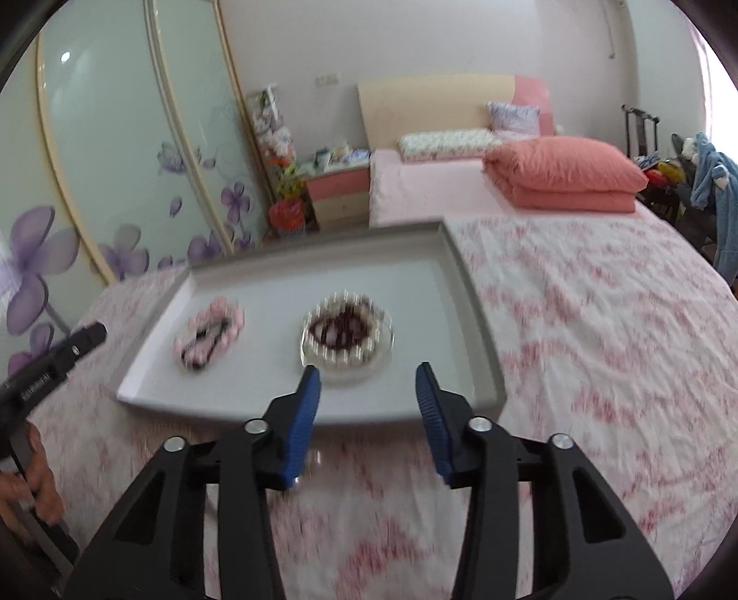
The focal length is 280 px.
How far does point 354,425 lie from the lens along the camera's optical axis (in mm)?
136

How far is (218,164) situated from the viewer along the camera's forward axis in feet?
4.808

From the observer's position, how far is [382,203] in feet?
3.923

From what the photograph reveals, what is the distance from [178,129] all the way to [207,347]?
5.018ft

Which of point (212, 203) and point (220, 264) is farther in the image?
point (212, 203)

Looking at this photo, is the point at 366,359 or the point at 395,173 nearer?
the point at 366,359

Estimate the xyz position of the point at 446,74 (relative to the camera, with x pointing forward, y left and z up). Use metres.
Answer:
(1.510, -0.556, 1.611)

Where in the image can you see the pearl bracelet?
(346, 330)

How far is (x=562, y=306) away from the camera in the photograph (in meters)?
0.202

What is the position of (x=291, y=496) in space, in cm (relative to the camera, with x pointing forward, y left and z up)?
(13.4, 4.6, -11.6)

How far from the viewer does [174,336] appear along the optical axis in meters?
0.266

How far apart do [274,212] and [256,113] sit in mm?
784

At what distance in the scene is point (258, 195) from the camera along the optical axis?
6.535 feet

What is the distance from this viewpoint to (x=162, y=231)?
1055 millimetres

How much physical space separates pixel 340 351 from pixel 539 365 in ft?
0.474

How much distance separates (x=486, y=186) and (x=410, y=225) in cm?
110.5

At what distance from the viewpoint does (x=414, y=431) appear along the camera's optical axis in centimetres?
14.3

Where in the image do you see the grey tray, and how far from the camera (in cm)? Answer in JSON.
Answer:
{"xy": [466, 305], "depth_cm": 20.8}

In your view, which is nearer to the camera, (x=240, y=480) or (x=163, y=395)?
(x=240, y=480)
